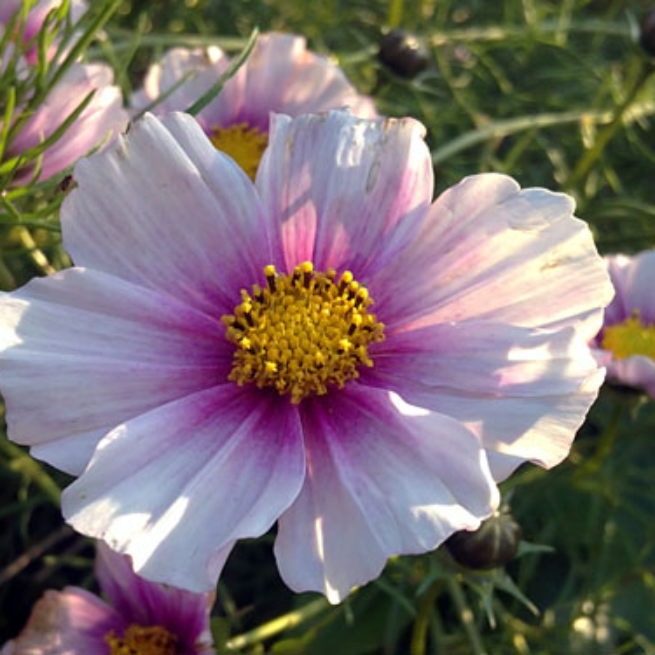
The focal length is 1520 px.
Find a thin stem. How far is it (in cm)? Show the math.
Location: (610, 128)
Edges: (570, 187), (652, 65)
Span in pixels = √((652 − 570)² + (187 − 65)²) = 147 px
Actual span ≈ 2.7 cm
Depth = focal length × actual span ÷ span in pixels = 1520 × 2.7 ÷ 147 = 27.9 cm
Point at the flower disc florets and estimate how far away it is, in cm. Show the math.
Location: (303, 332)
Edges: (236, 350), (371, 313)
Span in pixels = √((371 − 236)² + (350 − 313)²) = 140 px
Actual span ≈ 1.8 cm
Depth = focal length × actual span ÷ span in pixels = 1520 × 1.8 ÷ 140 = 19.5 cm
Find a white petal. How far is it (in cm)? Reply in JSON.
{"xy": [95, 358], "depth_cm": 18.2}
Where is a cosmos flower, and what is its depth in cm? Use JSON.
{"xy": [297, 348], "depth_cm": 19.8}
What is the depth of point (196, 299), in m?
0.197
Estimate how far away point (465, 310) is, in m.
0.192
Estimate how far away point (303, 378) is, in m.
0.195
